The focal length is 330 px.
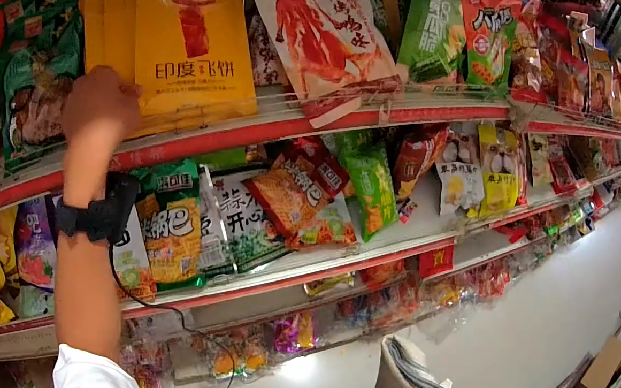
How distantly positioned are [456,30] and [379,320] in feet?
3.527

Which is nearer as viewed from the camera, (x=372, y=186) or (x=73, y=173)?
(x=73, y=173)

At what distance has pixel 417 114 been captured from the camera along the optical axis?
1.520 ft

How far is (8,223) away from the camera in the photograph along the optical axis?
39.9 cm

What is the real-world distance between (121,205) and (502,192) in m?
0.826

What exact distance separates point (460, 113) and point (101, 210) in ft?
1.705

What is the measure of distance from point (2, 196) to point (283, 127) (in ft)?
1.208

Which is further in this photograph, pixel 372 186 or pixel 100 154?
pixel 372 186

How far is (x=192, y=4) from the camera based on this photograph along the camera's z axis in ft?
1.149

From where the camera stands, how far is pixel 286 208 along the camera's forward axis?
2.030 feet

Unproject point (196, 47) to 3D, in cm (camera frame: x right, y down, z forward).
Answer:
(-12.9, -17.6, 34.6)

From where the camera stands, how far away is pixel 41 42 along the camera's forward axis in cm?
31.1

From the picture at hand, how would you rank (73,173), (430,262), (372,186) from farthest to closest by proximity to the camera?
(430,262), (372,186), (73,173)

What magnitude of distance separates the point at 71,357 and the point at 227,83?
334 millimetres

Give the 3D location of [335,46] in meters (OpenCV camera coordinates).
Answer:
(0.034, -0.187, 0.389)

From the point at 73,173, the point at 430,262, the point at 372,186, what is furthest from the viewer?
the point at 430,262

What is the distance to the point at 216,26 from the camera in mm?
363

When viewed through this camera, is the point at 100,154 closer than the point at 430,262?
Yes

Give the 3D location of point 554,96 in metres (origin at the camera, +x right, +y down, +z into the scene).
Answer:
(0.608, -0.260, 0.629)

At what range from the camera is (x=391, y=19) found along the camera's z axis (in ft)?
1.531

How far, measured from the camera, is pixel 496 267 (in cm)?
141.7

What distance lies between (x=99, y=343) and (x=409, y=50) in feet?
1.694

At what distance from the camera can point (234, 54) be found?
37.1cm
